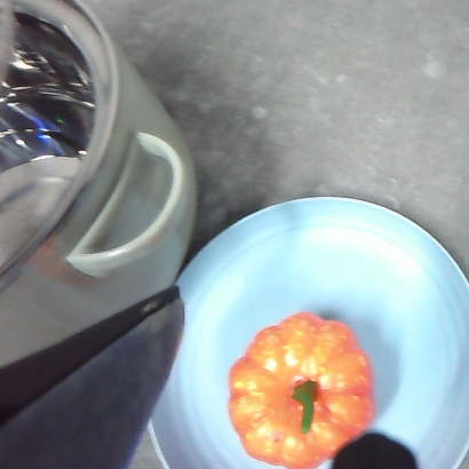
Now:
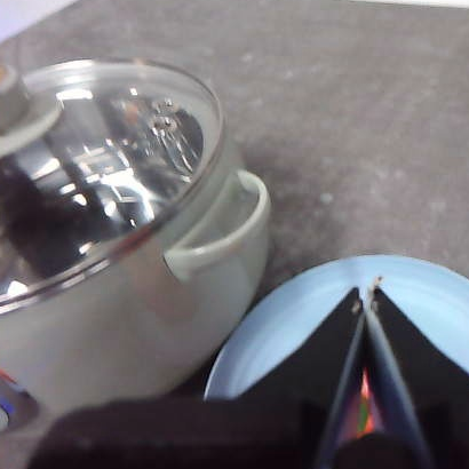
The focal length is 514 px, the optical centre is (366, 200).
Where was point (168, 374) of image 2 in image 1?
hidden
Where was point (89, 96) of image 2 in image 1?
out of view
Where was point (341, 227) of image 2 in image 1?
[279, 150]
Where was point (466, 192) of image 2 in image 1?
[416, 103]
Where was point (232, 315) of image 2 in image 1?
[165, 281]
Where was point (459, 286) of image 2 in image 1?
[407, 229]
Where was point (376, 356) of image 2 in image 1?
on the gripper
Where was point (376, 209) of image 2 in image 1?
[317, 127]
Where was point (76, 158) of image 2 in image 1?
out of view
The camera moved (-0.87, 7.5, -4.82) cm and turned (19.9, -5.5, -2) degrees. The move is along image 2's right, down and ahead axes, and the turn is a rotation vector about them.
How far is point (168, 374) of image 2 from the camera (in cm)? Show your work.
Match in image 1: hidden, so can't triangulate
Estimated depth ≈ 30.9 cm
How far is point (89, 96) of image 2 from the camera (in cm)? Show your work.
Match in image 1: out of view, so can't triangulate
Estimated depth ≈ 39.9 cm
